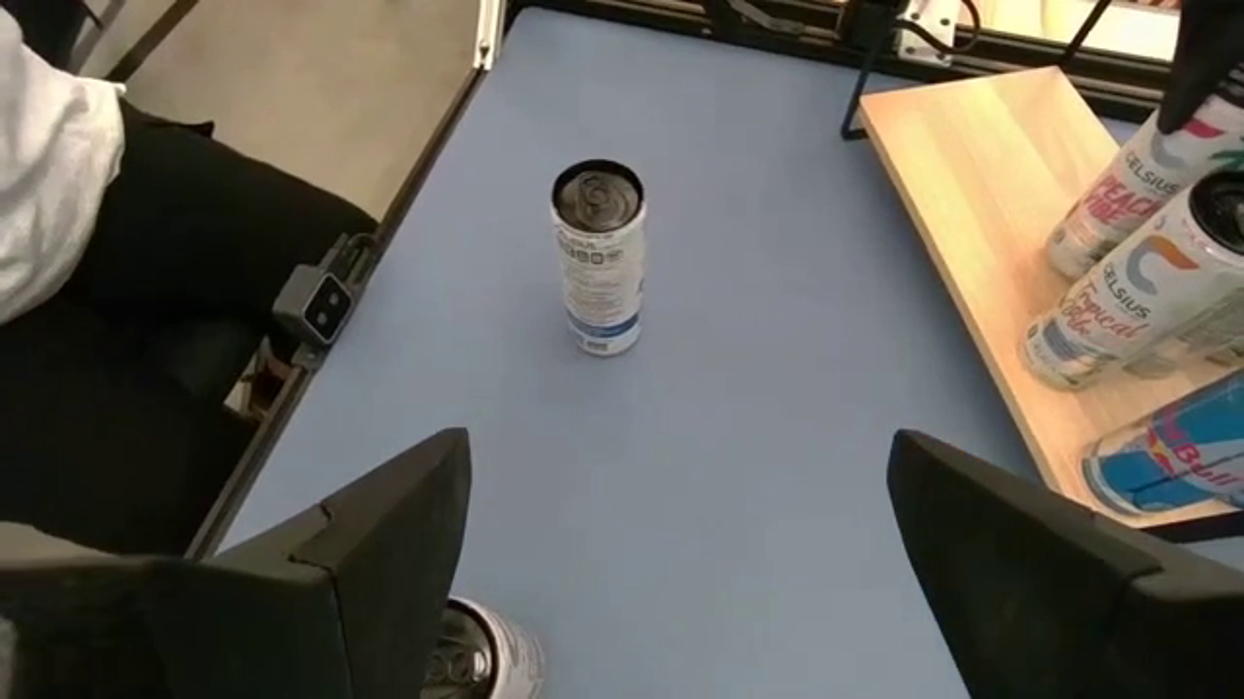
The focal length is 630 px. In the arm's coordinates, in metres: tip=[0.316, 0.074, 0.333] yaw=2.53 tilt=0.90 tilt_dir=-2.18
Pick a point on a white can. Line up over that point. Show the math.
White can: pixel (1159, 164)
Spot straight below the gripper: (651, 654)
Gap right in the image ≈ 0.301 m
Gap up in the image ≈ 0.248 m
Image right, in the arm's axes = (cos(yaw), sin(yaw)) = (cos(2.53), sin(2.53)) = (-0.819, 0.574)
Image up, in the arm's axes = (-sin(yaw), cos(yaw)) = (-0.574, -0.819)
Move = gap right × image right + gap up × image up = 0.301 × (-0.819, 0.574) + 0.248 × (-0.574, -0.819) = (-0.389, -0.030) m
Goal = tip + move = (0.316, 0.074) + (-0.389, -0.030) = (-0.073, 0.044) m
Distance to move = √((-0.389)² + (-0.030)²) = 0.390 m
Lined up to begin with (within 0.02 m)? 0.390 ≥ 0.02, so no
